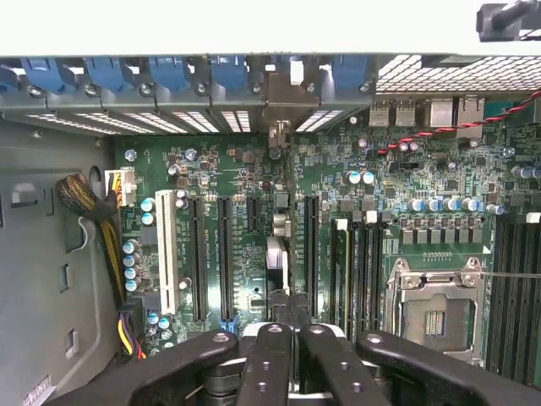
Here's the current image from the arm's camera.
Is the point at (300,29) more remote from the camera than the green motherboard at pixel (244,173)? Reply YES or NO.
NO.
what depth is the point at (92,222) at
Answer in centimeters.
19.6 cm.
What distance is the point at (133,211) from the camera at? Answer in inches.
9.2 in.
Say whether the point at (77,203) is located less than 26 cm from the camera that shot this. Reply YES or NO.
YES.
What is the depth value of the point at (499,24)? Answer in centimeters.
8.5 cm.
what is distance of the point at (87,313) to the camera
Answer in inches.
8.0 in.
